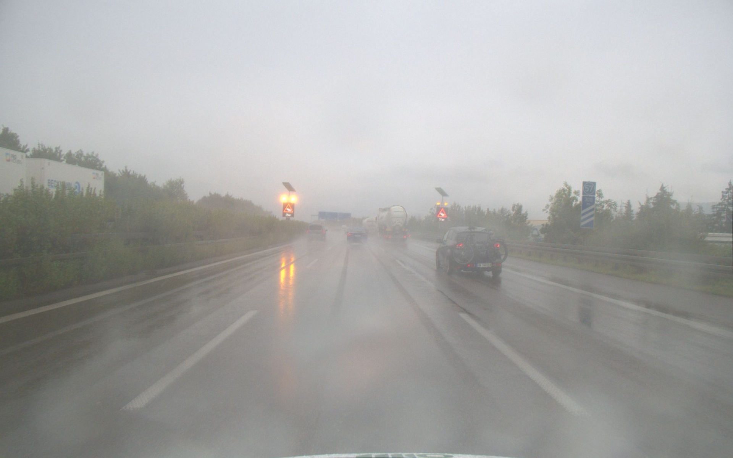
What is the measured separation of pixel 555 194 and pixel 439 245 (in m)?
13.8

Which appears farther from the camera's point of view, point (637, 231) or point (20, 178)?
point (637, 231)

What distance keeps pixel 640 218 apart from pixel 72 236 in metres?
25.0

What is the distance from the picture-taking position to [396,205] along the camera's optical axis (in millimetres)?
64659

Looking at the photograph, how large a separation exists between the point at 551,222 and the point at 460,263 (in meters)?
13.0

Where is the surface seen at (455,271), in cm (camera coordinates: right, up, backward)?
(259, -139, -1919)

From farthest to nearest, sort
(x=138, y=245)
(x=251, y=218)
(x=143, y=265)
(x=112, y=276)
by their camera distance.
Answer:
(x=251, y=218), (x=138, y=245), (x=143, y=265), (x=112, y=276)

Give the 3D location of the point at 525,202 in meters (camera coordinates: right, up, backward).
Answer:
(7.63, 1.08, -30.83)

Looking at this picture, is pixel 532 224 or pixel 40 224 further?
pixel 532 224

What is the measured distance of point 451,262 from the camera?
19152mm

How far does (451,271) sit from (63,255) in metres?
10.9

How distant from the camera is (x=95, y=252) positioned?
15.3 meters

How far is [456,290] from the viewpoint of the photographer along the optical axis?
18892 mm

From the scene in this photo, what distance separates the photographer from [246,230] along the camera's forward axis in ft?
122

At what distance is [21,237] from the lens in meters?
11.8

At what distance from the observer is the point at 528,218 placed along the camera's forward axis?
1214 inches

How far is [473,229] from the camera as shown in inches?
742

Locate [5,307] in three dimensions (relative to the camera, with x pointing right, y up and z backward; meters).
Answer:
(-6.67, -1.41, -11.20)

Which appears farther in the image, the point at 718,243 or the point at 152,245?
the point at 718,243

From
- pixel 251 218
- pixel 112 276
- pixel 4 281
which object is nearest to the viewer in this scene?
pixel 4 281

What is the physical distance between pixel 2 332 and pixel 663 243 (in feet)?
88.5

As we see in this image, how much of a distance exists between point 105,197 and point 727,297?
63.2 ft

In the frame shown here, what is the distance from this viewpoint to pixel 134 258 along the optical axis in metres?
17.9
